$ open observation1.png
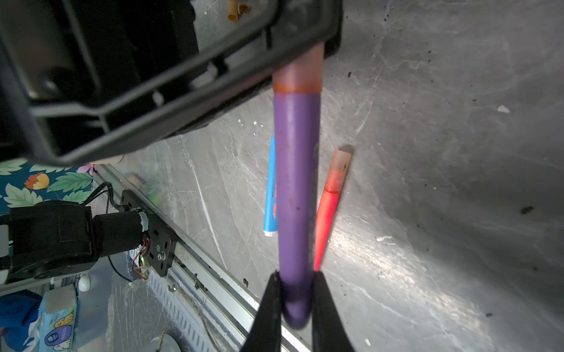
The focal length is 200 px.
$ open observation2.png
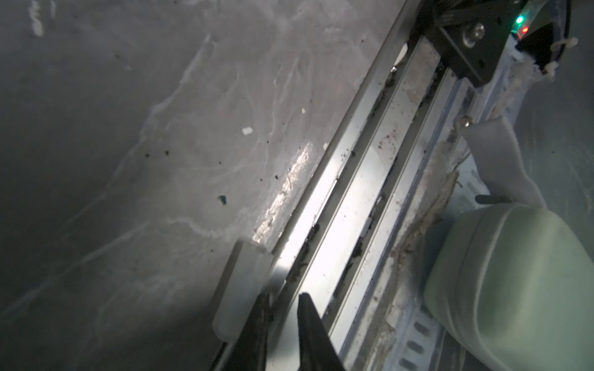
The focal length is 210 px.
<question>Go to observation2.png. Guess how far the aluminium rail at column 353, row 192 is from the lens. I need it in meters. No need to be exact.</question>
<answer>0.12</answer>
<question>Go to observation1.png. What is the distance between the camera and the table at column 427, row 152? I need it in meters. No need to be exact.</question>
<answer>0.15</answer>
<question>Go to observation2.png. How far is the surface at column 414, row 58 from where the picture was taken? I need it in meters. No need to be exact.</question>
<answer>0.14</answer>
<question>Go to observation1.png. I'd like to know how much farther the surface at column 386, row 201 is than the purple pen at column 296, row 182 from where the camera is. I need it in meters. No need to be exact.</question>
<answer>0.09</answer>
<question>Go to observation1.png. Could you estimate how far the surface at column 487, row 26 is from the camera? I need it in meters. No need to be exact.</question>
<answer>0.13</answer>
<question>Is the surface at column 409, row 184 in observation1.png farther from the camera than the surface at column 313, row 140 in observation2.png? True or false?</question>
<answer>true</answer>
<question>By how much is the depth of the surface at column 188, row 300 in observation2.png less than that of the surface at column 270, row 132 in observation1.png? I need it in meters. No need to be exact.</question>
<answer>0.13</answer>
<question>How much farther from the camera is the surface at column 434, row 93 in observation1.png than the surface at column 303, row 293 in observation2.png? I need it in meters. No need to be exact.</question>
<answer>0.05</answer>
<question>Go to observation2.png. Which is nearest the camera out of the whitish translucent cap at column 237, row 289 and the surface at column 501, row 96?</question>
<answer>whitish translucent cap at column 237, row 289</answer>
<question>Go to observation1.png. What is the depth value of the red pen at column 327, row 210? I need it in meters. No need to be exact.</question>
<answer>0.18</answer>
